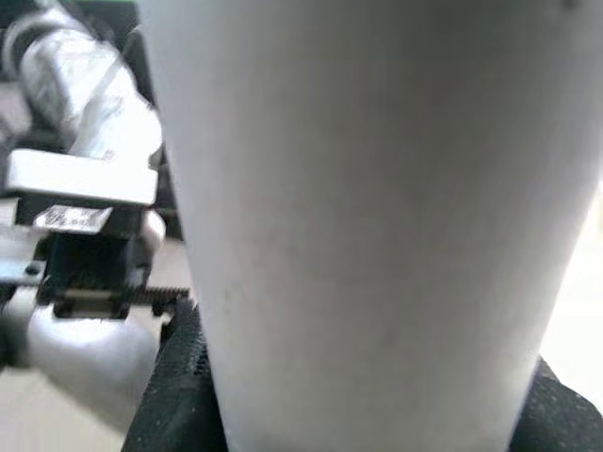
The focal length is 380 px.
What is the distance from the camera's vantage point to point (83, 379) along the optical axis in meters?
0.267

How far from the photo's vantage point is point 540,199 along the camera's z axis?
2.02 inches

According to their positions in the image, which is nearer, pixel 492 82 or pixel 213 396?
pixel 492 82

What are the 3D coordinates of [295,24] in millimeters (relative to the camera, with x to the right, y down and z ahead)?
(0, -24, 46)

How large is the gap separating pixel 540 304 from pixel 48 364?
11.88 inches

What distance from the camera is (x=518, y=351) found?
0.059 meters

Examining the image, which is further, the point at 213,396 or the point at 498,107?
the point at 213,396

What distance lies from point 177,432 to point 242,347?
0.018m

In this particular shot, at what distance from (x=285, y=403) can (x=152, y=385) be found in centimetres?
2.5

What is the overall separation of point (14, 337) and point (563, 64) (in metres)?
0.304

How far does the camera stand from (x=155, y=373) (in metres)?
0.070

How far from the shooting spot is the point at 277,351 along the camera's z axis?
0.060m

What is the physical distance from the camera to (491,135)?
48 mm

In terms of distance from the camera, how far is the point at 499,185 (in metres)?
0.049

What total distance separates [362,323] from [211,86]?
0.041m

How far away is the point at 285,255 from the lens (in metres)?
0.055

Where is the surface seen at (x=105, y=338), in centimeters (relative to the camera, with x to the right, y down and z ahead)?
(-13.5, 8.4, 26.8)

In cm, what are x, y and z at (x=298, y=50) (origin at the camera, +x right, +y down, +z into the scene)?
(0.0, -2.1, 4.7)

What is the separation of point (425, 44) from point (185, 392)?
66 mm

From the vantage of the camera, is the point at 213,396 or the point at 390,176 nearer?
the point at 390,176

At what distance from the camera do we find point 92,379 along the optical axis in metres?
0.269
